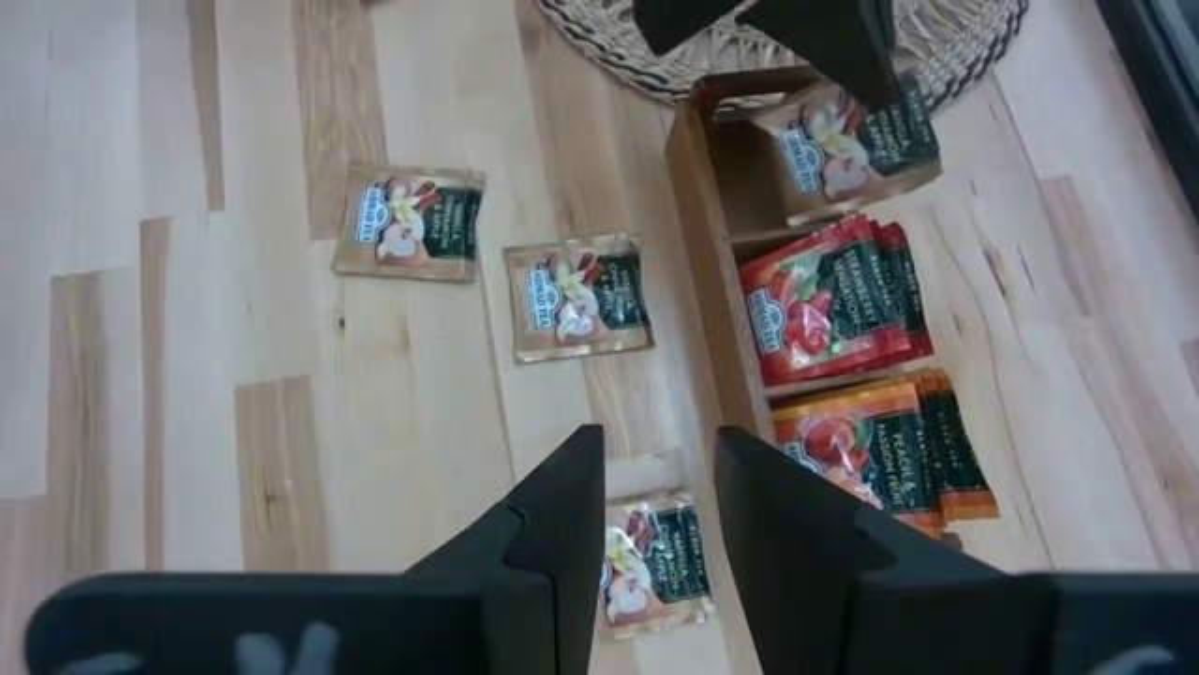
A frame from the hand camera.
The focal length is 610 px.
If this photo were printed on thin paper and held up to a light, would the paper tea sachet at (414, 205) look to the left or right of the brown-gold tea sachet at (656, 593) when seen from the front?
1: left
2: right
1
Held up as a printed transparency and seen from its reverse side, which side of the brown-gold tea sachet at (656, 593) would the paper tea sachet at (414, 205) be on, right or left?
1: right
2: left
1
